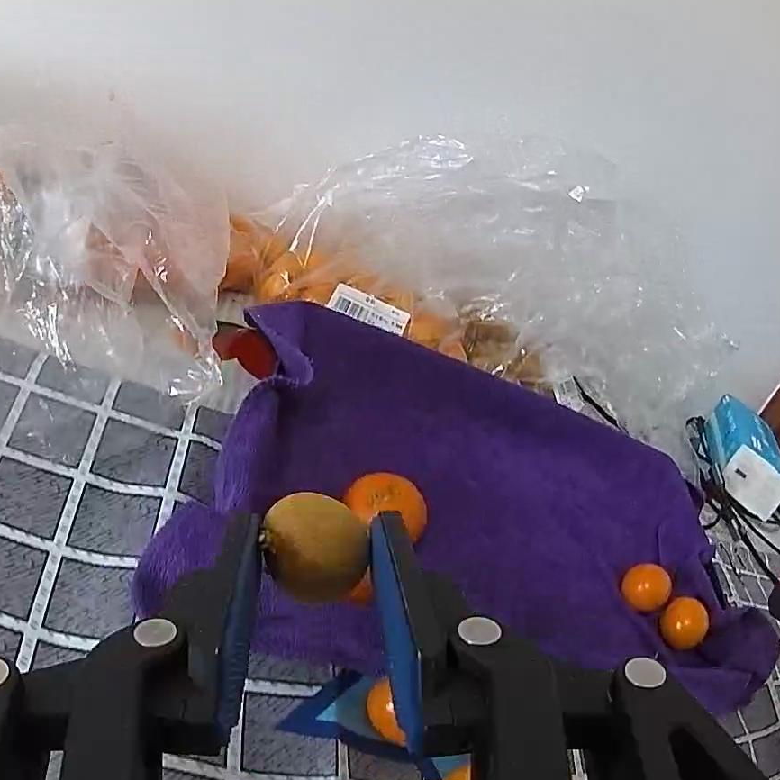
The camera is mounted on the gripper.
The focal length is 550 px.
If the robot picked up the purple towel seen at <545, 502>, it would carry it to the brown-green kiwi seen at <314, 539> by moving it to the left in the frame.
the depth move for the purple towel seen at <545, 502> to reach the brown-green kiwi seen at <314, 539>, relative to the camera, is closer
